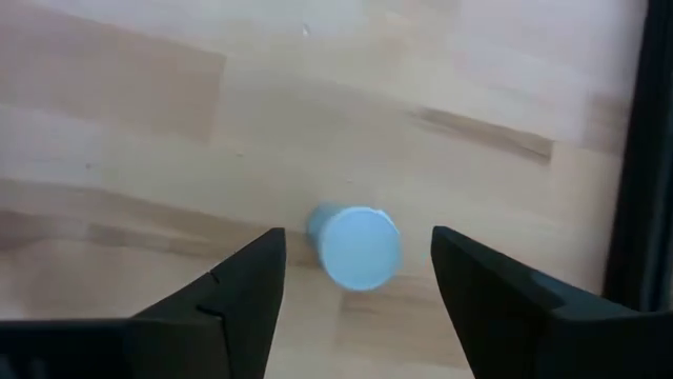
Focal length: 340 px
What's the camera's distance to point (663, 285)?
It's about 0.190 m away.

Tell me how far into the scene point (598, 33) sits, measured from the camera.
It's roughly 0.200 m from the lens.

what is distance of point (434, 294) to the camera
About 0.181 m from the camera.

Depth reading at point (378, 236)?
I'd say 0.114 m.

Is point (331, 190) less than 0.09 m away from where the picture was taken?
No.

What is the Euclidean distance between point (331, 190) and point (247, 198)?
0.041 m or so.

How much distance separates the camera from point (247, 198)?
Around 0.165 m.

